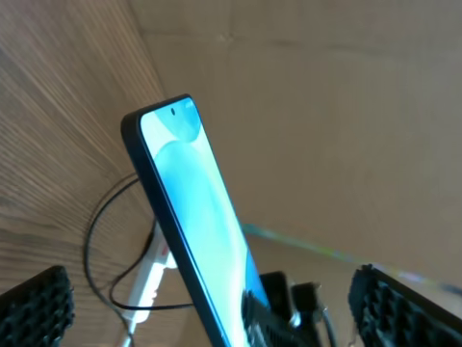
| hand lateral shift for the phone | left 1.6 cm |
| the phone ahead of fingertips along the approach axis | 4.5 cm |
